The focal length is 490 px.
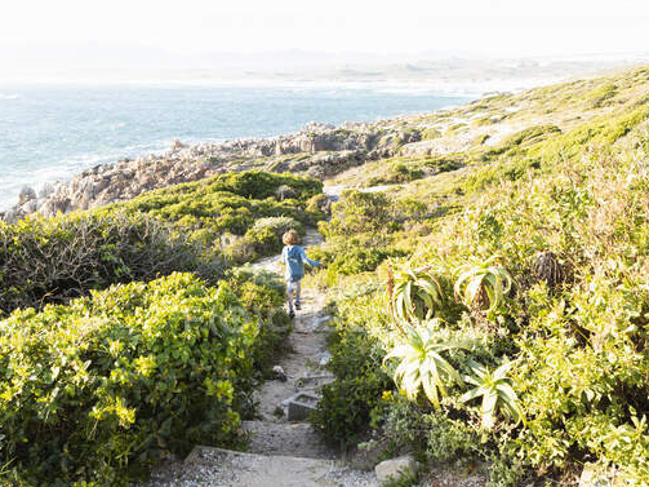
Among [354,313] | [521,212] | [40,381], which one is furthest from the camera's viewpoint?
[354,313]

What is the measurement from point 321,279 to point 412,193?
34.2 ft

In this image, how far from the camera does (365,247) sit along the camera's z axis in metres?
13.0

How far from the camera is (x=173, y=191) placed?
2293 centimetres

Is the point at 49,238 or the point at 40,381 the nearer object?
the point at 40,381

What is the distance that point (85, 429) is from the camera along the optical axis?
341 cm

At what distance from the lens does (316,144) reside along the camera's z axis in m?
44.4

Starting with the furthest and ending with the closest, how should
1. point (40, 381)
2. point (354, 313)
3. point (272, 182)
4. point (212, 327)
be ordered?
point (272, 182)
point (354, 313)
point (212, 327)
point (40, 381)

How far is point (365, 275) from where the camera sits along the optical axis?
10.0 meters

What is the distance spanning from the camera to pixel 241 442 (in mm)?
4714

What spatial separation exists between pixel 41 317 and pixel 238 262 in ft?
30.2

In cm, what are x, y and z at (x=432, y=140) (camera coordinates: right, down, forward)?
(941, -904, 4334)

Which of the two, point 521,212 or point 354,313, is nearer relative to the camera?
point 521,212

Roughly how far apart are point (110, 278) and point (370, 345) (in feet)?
13.1

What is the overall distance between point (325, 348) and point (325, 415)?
3.03m

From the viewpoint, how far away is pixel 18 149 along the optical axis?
180ft

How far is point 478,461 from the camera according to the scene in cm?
378

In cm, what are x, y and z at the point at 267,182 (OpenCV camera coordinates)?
(-273, -289, 2298)

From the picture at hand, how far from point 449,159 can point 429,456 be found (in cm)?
2548

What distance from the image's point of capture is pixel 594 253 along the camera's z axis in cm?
427

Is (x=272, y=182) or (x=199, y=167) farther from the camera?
(x=199, y=167)

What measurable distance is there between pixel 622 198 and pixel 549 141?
1901cm

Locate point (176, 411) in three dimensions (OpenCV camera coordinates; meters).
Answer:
(-1.25, 1.41, 4.01)
